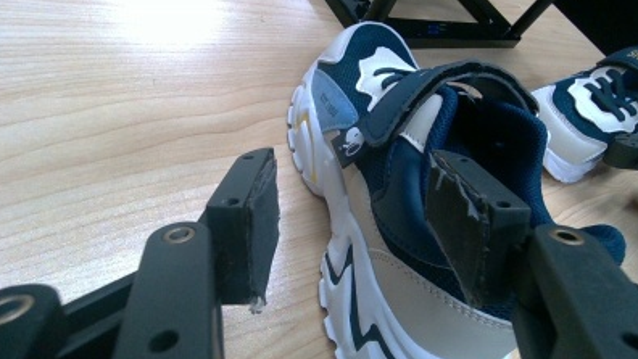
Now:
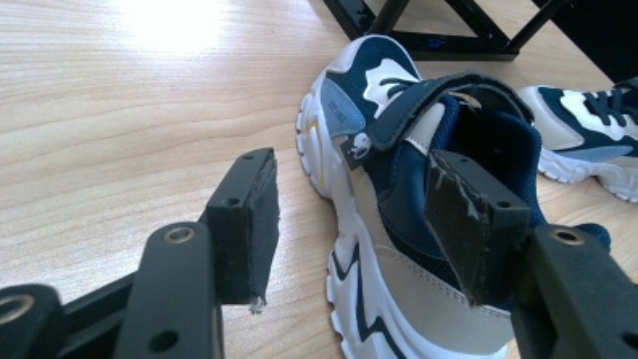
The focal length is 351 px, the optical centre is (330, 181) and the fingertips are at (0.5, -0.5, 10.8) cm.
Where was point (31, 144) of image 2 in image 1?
out of view
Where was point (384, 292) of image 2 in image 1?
[379, 298]
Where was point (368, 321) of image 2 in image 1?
[362, 328]
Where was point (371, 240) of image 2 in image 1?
[365, 243]
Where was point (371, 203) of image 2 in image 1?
[364, 203]
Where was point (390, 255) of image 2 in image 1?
[385, 259]
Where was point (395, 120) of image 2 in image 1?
[389, 114]
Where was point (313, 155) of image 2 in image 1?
[304, 151]
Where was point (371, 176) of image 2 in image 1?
[364, 174]
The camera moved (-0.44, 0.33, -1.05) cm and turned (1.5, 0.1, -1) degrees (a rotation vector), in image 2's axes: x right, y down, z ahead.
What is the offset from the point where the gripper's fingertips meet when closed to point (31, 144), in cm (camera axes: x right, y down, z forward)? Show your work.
In image 1: out of view, so can't triangulate
Depth by eye ~ 15.5 cm
Right of the camera ~ -13.4 cm
Down from the camera ~ -1.7 cm
Offset = (right, down, depth) - fingertips = (-13.4, -1.7, 15.5) - (0.5, -0.5, 10.8) = (-13.9, -1.2, 4.7) cm
Between the fingers? no
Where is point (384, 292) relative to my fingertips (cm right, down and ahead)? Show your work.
In image 1: (379, 298)
Lens distortion: small
With the camera's turn undone = (379, 298) rotated by (-1.5, -0.1, 1) degrees = (377, 309)
Shift in y = 309 - 292 = 17 px
Pixels from centre = 309 - 181 = 128 px
Depth = (focal length * move down - pixels from centre * move ahead) / shift = (351 * 0.33 - 128 * (-1.05)) / 17 = (115.83 - (-134.4)) / 17 = 250.23 / 17 = 14.7 cm
Right of the camera = (x - centre x) * depth / focal length = (384 - 330) * 14.7 / 351 = 2.3 cm
Down from the camera = (y - centre y) * depth / focal length = (292 - 181) * 14.7 / 351 = 4.6 cm
Offset = (right, down, depth) - fingertips = (2.3, 4.6, 14.7) - (0.5, -0.5, 10.8) = (1.8, 5.1, 3.9) cm
Between the fingers? no
